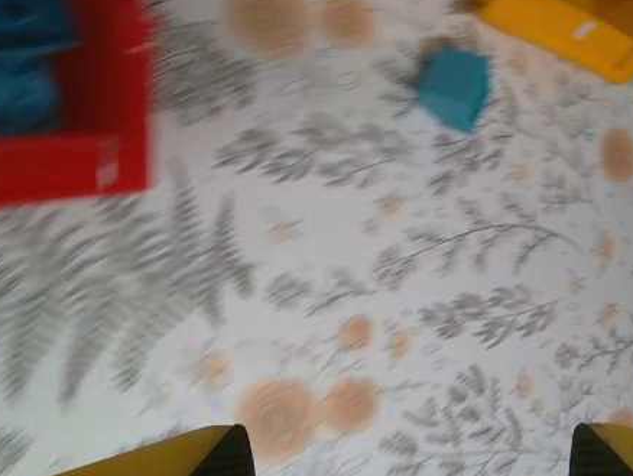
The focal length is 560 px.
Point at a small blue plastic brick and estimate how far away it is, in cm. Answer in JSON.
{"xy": [451, 88], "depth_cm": 29.5}
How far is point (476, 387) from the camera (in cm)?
33.6
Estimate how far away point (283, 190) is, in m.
0.272
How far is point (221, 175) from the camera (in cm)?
25.7
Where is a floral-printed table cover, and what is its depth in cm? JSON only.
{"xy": [353, 279], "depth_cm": 29.2}
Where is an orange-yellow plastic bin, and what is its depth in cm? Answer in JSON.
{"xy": [616, 16], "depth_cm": 36.2}
